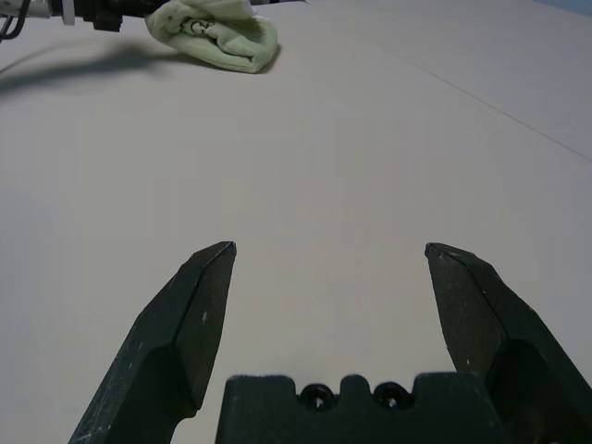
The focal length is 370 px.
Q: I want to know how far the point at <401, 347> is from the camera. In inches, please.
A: 7.6
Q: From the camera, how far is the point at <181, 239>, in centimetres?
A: 23.5
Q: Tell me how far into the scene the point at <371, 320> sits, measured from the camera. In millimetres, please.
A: 203
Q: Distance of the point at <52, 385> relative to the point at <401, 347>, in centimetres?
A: 16.9
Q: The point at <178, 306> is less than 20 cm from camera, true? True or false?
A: True
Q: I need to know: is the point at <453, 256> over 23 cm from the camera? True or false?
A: False
